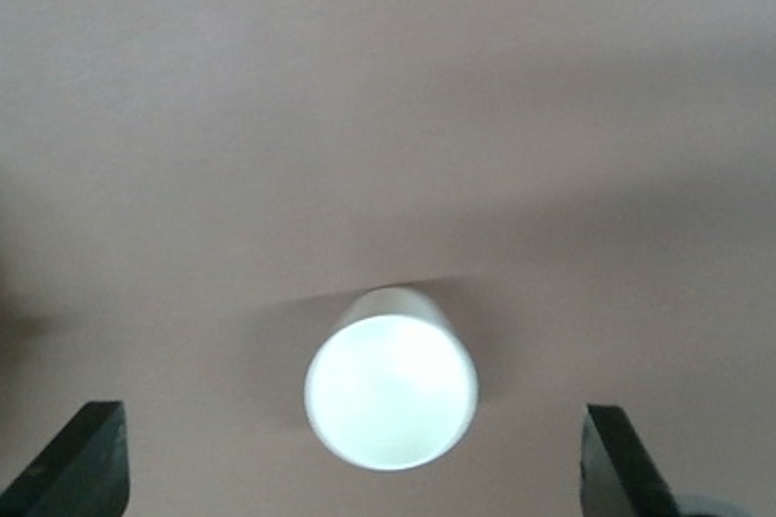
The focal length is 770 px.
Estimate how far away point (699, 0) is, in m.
0.424
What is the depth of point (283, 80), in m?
0.428
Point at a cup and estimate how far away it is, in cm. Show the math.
Pixel: (392, 378)
Edge pixels: (341, 459), (444, 320)
Span in the image = √((444 - 341)² + (459 - 320)²) = 173 px
Real span ≈ 8.2 cm
Distance = focal length × real span / span in the image = 770 × 8.2 / 173 = 36.5 cm
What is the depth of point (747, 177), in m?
0.436
